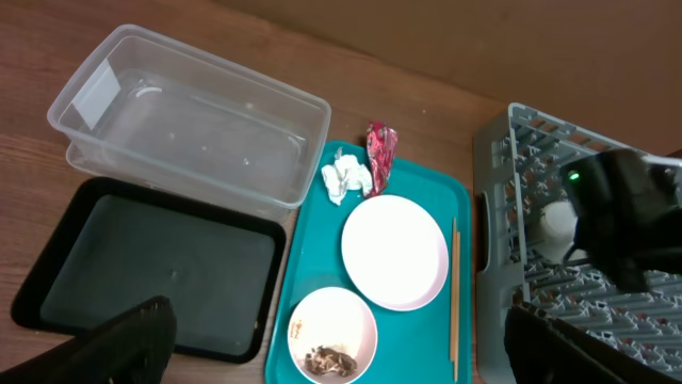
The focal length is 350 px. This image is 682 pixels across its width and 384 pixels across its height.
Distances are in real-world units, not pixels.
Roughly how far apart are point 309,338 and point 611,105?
82.4cm

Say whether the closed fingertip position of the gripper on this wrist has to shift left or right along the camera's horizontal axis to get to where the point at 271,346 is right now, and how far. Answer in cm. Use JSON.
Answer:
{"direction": "left", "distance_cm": 9.2}

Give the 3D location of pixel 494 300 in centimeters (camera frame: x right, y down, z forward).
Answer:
(24.3, 17.1, 54.9)

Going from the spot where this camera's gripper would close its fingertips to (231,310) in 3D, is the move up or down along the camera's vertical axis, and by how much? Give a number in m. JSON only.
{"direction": "down", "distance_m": 0.124}

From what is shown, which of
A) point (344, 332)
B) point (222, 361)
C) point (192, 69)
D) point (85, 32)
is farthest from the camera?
point (85, 32)

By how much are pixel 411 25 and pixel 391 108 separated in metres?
0.159

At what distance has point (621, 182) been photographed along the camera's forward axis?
0.341 m

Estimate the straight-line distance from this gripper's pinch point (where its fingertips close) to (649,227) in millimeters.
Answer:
359

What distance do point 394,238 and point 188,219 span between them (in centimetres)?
32.1

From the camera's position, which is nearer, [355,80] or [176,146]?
[176,146]

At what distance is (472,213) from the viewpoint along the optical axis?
65.2 cm

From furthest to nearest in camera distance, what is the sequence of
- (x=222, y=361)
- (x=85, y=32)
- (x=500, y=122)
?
(x=500, y=122), (x=85, y=32), (x=222, y=361)

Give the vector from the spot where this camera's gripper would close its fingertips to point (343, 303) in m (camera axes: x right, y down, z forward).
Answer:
(0.003, 0.120, 0.387)

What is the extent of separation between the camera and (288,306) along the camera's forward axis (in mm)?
486

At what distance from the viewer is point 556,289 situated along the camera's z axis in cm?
62.1

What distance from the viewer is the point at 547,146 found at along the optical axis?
0.731m

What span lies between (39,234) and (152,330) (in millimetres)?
480

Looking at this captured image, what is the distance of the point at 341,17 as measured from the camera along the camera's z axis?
0.665 metres

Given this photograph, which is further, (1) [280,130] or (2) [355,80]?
(2) [355,80]

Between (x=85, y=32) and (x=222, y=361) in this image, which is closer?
(x=222, y=361)

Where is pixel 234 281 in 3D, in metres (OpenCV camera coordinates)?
(-0.148, 0.121, 0.477)

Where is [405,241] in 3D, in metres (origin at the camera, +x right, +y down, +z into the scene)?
(0.106, 0.081, 0.582)

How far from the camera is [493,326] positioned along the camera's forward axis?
21.14 inches

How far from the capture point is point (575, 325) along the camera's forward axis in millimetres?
611

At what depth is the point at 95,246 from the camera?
441mm

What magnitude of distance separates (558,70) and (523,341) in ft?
2.619

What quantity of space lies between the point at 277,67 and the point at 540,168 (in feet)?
1.892
